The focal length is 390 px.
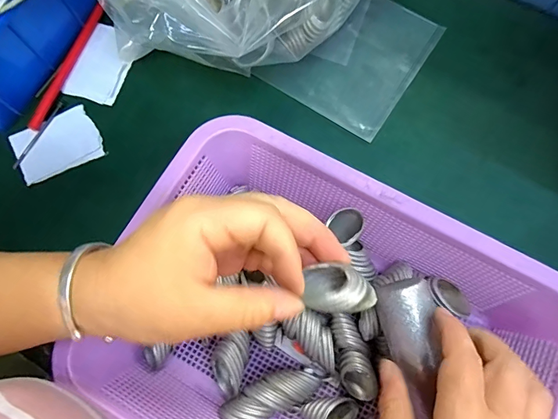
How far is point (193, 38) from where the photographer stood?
265 millimetres

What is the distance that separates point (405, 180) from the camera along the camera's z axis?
1.194 ft

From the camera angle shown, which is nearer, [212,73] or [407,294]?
[407,294]

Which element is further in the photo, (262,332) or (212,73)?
(212,73)

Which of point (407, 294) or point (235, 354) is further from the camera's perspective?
point (235, 354)

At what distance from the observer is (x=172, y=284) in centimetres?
17.6

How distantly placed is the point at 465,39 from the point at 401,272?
0.256 metres

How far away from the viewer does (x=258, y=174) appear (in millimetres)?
329

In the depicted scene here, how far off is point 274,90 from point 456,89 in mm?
180

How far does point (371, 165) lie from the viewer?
368 millimetres

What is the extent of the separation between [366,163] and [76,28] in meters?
0.315

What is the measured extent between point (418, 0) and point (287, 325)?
1.161 feet

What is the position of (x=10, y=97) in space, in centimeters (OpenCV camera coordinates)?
(-26.2, -10.9, 38.2)

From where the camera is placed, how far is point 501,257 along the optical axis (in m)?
0.268

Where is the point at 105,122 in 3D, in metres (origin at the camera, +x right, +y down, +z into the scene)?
(-0.168, -0.085, 0.380)

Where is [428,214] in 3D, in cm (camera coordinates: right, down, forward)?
(10.4, 0.4, 27.3)

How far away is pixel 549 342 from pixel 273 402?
0.198 metres

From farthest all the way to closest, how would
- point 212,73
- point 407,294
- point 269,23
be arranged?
point 212,73 > point 269,23 > point 407,294

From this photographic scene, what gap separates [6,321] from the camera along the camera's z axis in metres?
0.204

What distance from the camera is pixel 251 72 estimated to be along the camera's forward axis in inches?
15.11

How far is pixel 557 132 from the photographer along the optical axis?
0.368 meters

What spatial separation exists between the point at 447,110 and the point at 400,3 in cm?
12.8

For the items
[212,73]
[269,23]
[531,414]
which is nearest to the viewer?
[531,414]
